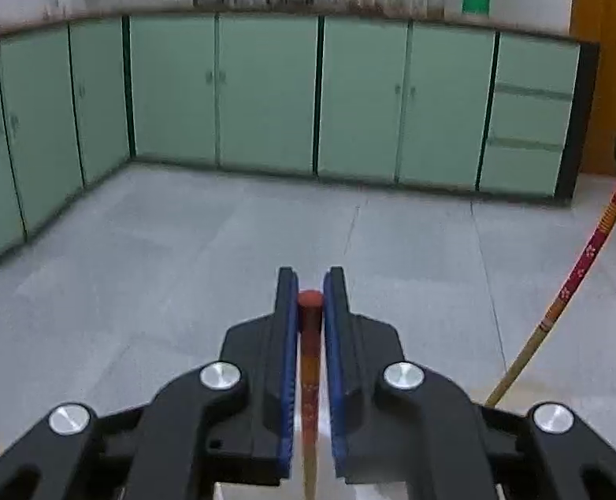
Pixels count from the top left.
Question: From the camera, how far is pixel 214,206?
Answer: I'd say 198.8 cm.

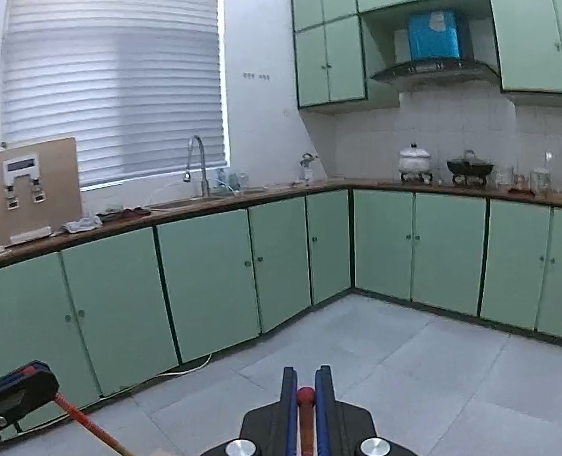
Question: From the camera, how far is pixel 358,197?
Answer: I'd say 244.0 cm.

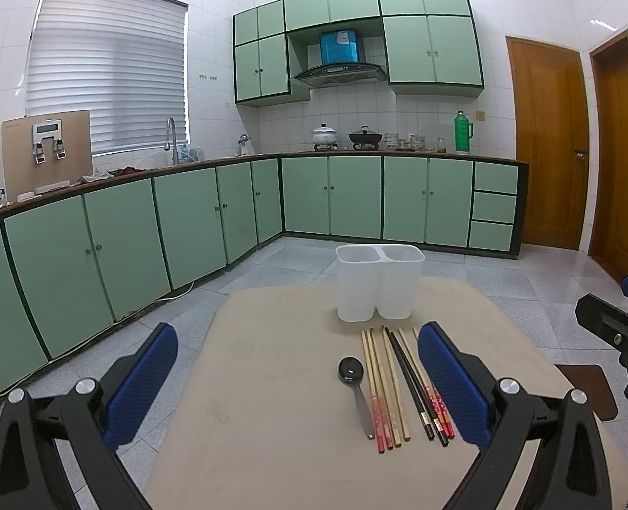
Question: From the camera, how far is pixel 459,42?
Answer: I'd say 163.9 cm.

